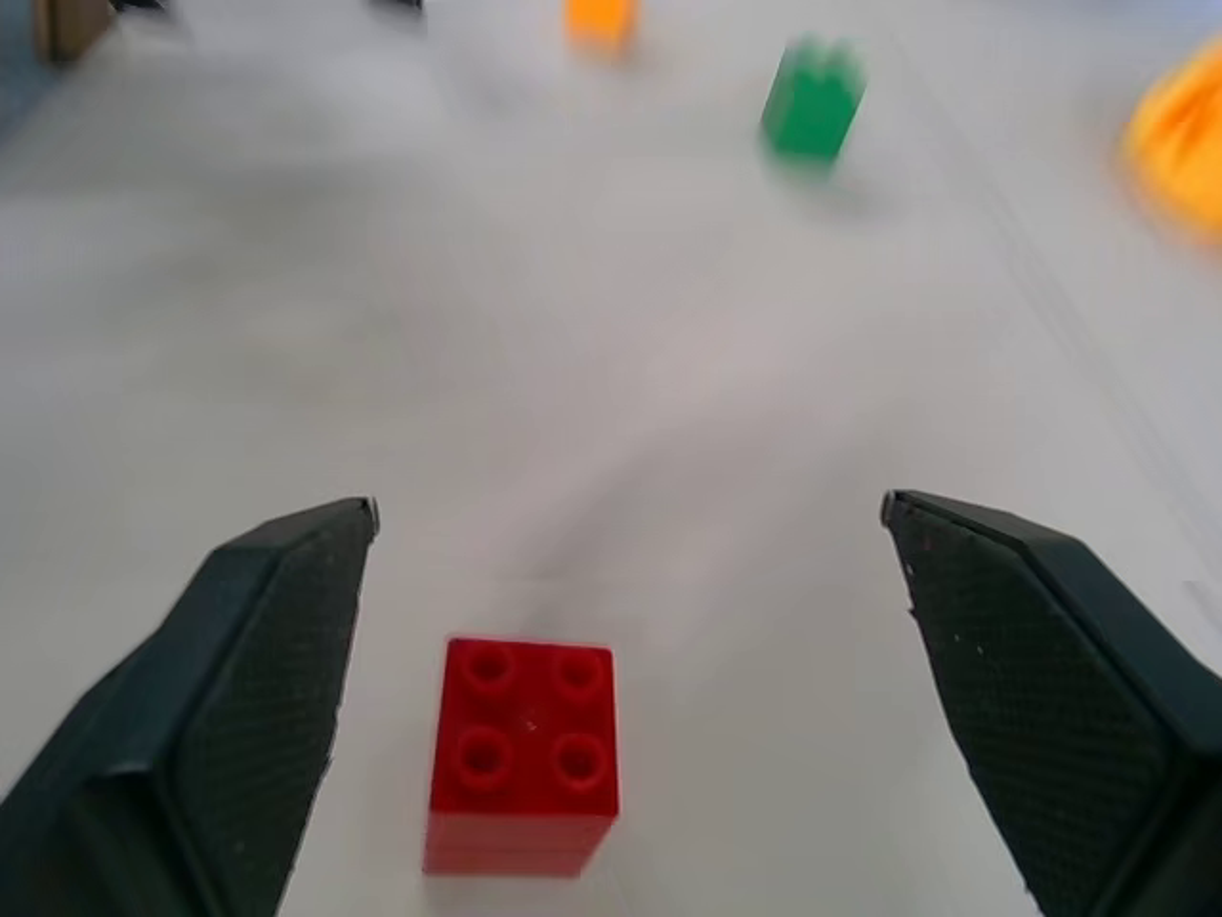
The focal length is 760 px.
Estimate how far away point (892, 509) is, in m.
0.105
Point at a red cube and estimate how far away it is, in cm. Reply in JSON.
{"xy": [526, 751], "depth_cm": 13.0}
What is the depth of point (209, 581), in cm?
7.1
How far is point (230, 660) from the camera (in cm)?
6.3
